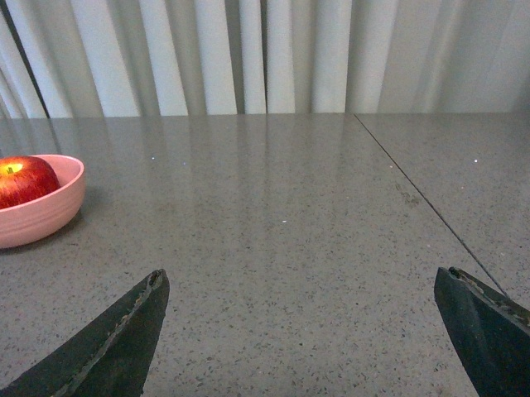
gripper approach distance the bowl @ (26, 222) (cm): 16.7
left/right shift for the bowl (cm; count right as positive): -22.2
measured depth of the round red-and-yellow streaked apple (cm): 33.1
the round red-and-yellow streaked apple horizontal side vs hand: left
